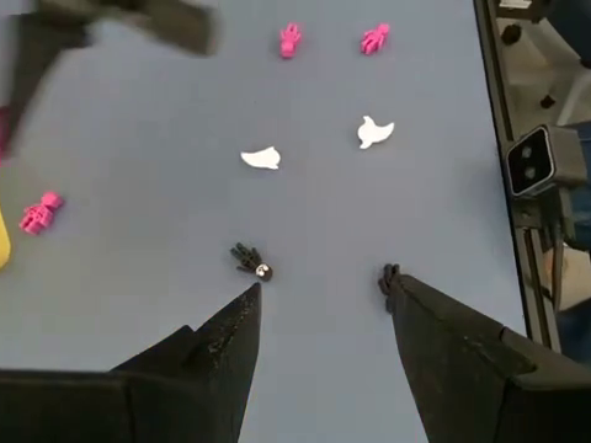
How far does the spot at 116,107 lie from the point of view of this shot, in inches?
~13.0 in
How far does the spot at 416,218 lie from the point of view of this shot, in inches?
~12.6 in
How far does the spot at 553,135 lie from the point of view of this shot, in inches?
~11.4 in
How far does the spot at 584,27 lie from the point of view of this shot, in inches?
~38.1 in
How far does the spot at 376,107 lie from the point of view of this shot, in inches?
~14.0 in
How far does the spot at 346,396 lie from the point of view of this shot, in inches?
~10.5 in
